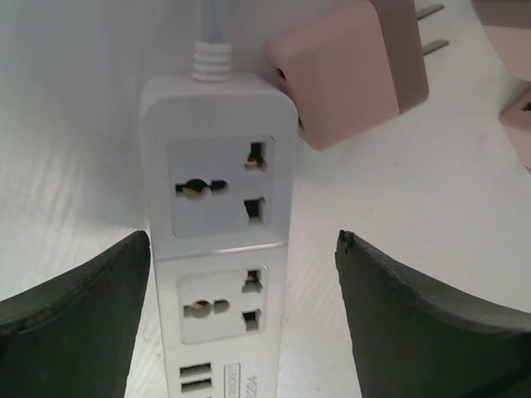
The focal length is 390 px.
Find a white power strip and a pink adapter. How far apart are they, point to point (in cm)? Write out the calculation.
White power strip: at (219, 128), depth ~ 11.7 cm
Pink adapter: at (346, 57), depth ~ 12.1 cm
Difference across the image ~ 4.6 cm
Depth difference = 12.1 - 11.7 = 0.4 cm
Distance = sqrt(difference across the image**2 + depth difference**2) = sqrt(4.6**2 + 0.4**2) = 4.6 cm
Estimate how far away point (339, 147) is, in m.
0.17
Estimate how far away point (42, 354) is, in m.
0.07
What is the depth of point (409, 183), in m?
0.18
